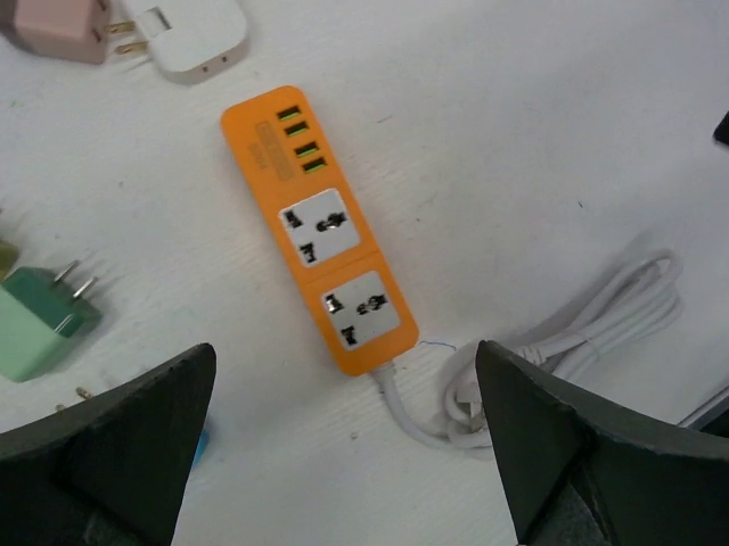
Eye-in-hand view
[request] how far do the fingers have to go forward to get to the green USB plug at pixel (47,315)
[m]
[reply] 0.049
[request] Say whether the arm needs to shift left or right to align with the green USB plug at pixel (47,315).
[reply] left
[request] Say how far the tool tip is from the orange power strip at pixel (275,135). [m]
[reply] 0.139
